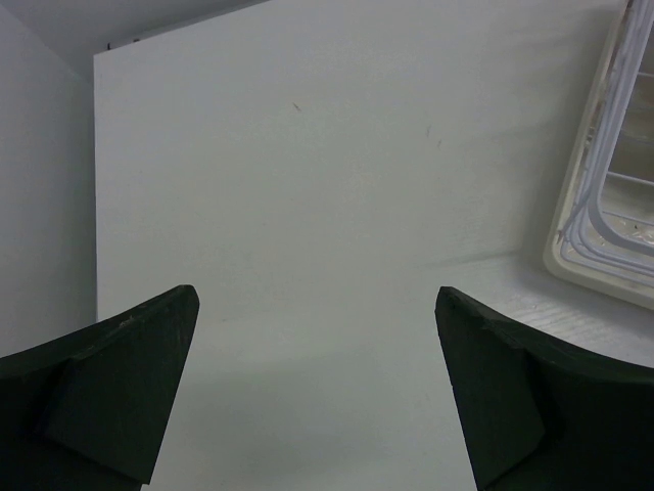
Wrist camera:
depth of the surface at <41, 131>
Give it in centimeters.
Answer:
49cm from the camera.
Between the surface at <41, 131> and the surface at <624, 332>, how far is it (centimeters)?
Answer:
Close to 65cm.
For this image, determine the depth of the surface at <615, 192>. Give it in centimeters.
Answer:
Estimated at 31cm.
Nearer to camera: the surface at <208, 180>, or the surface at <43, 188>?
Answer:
The closer one is the surface at <208, 180>.
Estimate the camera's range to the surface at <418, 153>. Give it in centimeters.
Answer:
Somewhere near 37cm.
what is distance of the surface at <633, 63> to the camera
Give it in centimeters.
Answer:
The camera is 30cm from the surface at <633, 63>.
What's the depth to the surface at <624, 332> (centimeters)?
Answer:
30cm or so.
